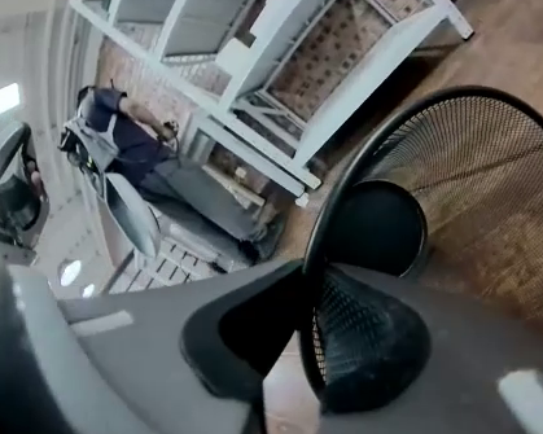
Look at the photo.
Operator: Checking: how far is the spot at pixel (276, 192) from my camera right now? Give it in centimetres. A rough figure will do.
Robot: About 169 cm.
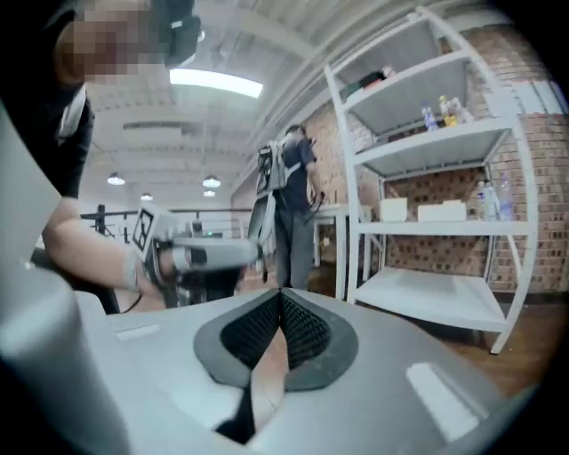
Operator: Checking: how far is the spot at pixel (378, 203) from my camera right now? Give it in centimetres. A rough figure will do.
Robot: About 113 cm.
